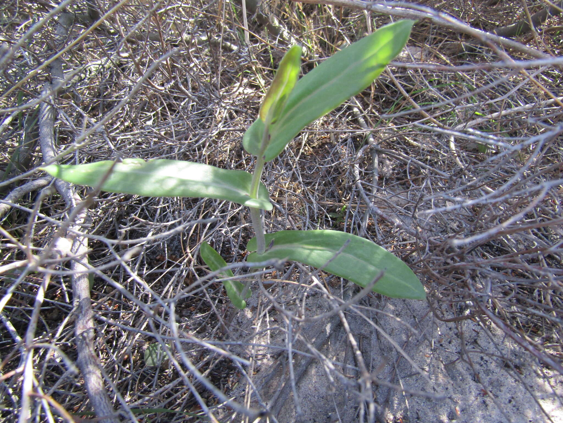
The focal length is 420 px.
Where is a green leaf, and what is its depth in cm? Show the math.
Location: (166, 180)
Edge pixels: (43, 168), (267, 190)
Span in pixels = sqrt((267 - 43)^2 + (190 - 168)^2) = 225 px
True span ≈ 9.7 cm
Depth = focal length * true span / span in pixels = 420 * 9.7 / 225 = 18.1 cm
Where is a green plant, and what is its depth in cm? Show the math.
Location: (268, 144)
Edge pixels: (48, 172), (403, 45)
Span in pixels = sqrt((403 - 48)^2 + (172 - 45)^2) = 377 px
True span ≈ 16.6 cm
Depth = focal length * true span / span in pixels = 420 * 16.6 / 377 = 18.5 cm
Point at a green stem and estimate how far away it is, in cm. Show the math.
Location: (255, 188)
Edge pixels: (256, 251), (268, 113)
Span in pixels = sqrt((268 - 256)^2 + (251 - 113)^2) = 139 px
True span ≈ 6.5 cm
Depth = focal length * true span / span in pixels = 420 * 6.5 / 139 = 19.6 cm
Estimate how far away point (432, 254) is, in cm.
22.0
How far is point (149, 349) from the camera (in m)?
0.237
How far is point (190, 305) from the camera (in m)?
0.268
